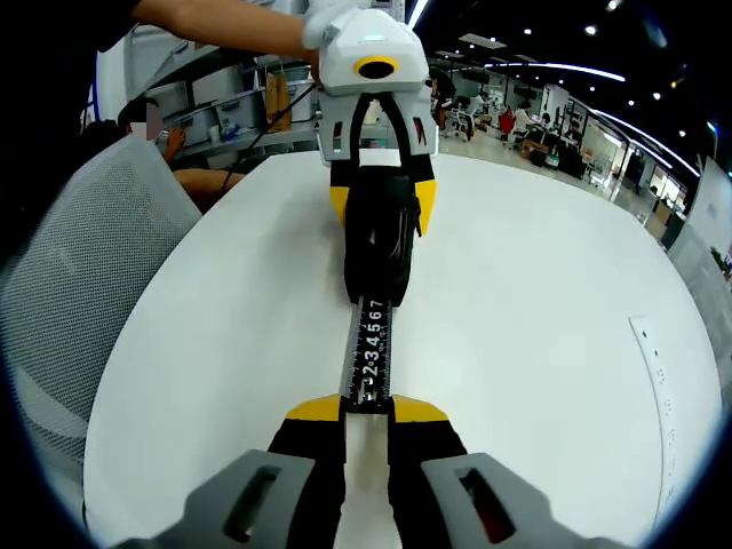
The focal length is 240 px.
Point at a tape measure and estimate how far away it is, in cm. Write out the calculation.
Pixel: (370, 372)
Edges: (351, 353), (389, 358)
Span in pixels = √((389 − 351)² + (358 − 353)²) = 38 px
True span ≈ 2.2 cm
Distance = focal length × true span / span in pixels = 240 × 2.2 / 38 = 13.9 cm
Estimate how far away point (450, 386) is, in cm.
13.8
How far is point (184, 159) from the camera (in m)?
0.935
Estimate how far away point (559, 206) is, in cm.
33.7
